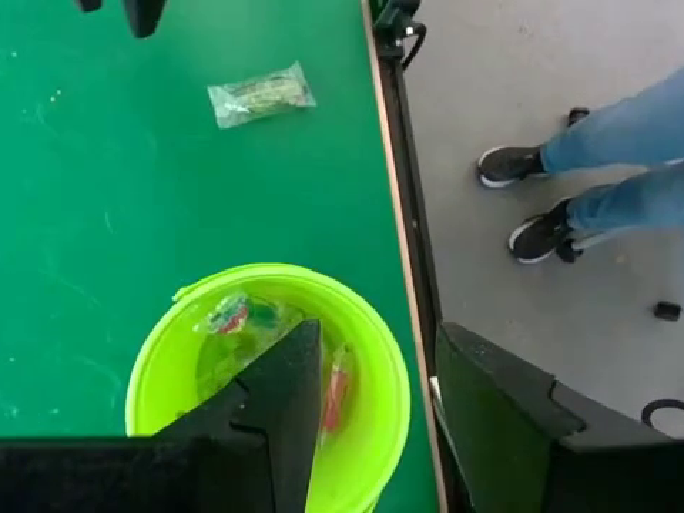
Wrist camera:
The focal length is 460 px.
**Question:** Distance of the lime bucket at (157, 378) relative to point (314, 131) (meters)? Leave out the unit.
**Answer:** 0.23

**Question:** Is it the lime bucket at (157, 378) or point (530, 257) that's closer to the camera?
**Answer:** lime bucket at (157, 378)

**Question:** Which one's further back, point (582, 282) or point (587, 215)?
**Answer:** point (582, 282)

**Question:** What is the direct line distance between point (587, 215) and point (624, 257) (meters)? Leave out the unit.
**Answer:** 0.33

